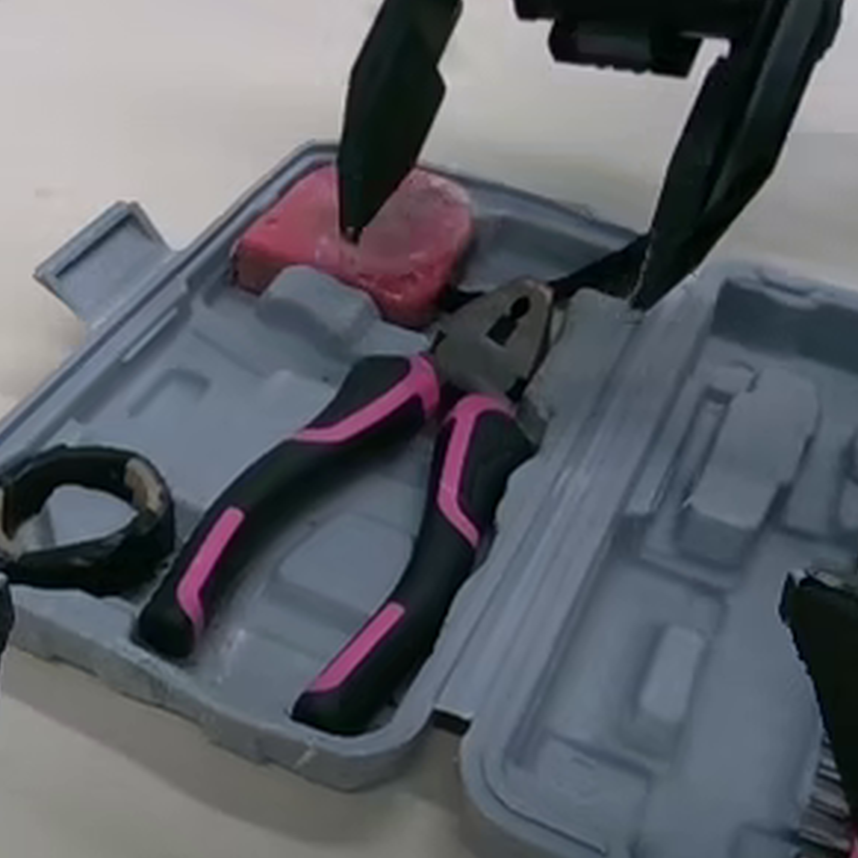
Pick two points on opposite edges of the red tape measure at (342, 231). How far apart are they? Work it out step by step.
Actual span ≈ 5.9 cm
Edges: (262, 213), (461, 258)
Apparent span = √((461 - 262)² + (258 - 213)²) = 204 px
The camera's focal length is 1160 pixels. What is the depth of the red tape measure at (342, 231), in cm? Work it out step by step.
Depth = focal length × actual span / apparent span = 1160 × 5.9 / 204 = 33.5 cm
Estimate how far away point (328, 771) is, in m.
0.220
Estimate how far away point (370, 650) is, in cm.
23.0
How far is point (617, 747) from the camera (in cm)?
22.6
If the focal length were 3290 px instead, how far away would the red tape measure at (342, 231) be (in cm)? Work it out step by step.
Depth = focal length × actual span / apparent span = 3290 × 5.9 / 204 = 95.2 cm
